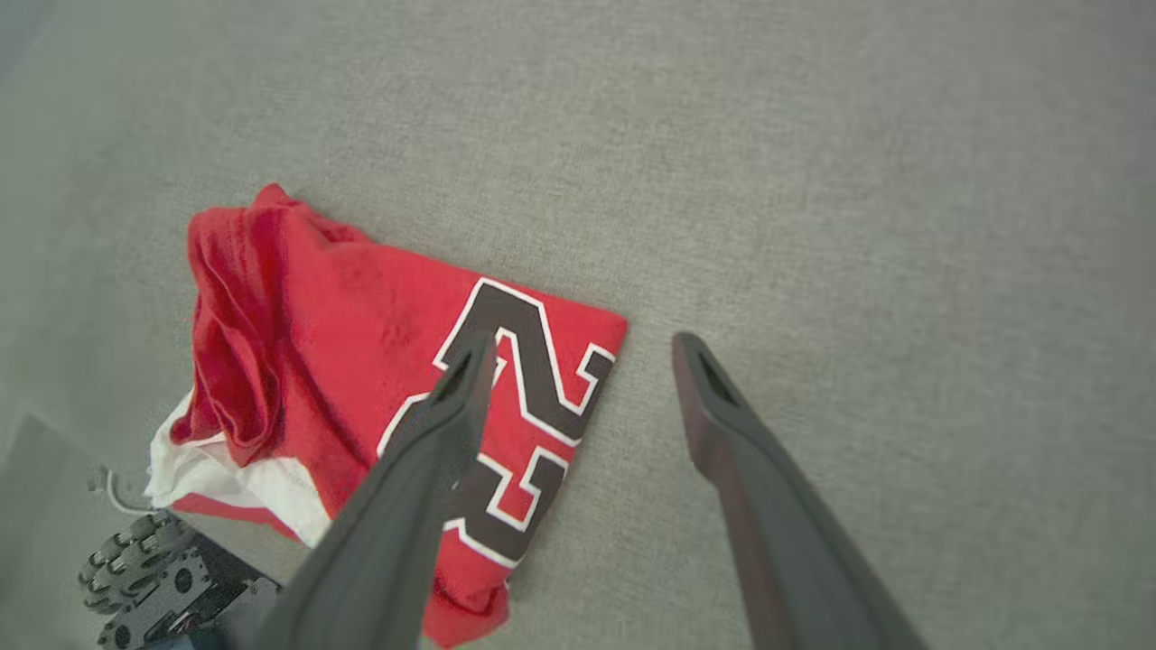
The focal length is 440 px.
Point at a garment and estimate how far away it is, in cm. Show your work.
Pixel: (335, 319)
Edges: (301, 539), (418, 254)
Size in the image = √((418 - 301)² + (539 - 254)²) = 308 px
True size ≈ 13.7 cm
Depth = focal length × true size / size in the image = 440 × 13.7 / 308 = 19.6 cm
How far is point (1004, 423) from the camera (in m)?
0.167
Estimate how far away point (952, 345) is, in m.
0.176
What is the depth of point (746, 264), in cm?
19.7
